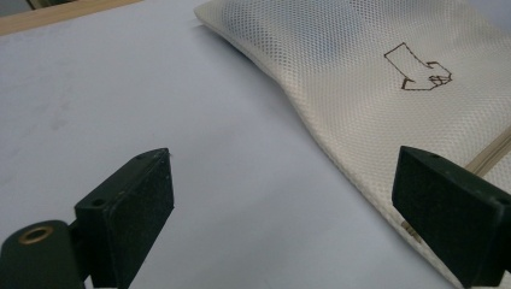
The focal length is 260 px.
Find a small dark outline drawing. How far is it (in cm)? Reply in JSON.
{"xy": [439, 81], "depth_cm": 25.0}
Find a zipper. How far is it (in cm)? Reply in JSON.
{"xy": [497, 149], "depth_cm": 19.9}
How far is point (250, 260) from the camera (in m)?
0.154
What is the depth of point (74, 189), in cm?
18.3
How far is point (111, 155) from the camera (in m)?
0.201
